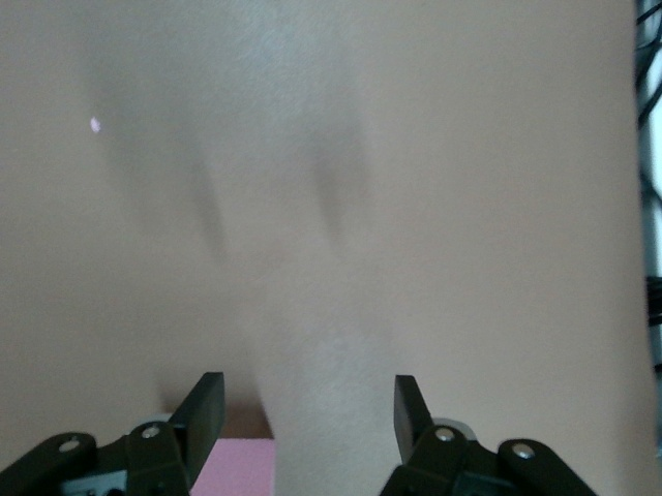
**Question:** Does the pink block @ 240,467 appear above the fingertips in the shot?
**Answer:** no

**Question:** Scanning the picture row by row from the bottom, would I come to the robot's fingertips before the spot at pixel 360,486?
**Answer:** no

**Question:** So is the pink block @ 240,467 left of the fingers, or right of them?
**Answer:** left

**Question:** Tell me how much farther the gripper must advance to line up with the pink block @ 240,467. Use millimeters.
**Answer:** 68

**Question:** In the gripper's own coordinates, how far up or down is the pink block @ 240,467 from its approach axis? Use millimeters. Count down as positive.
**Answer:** 73

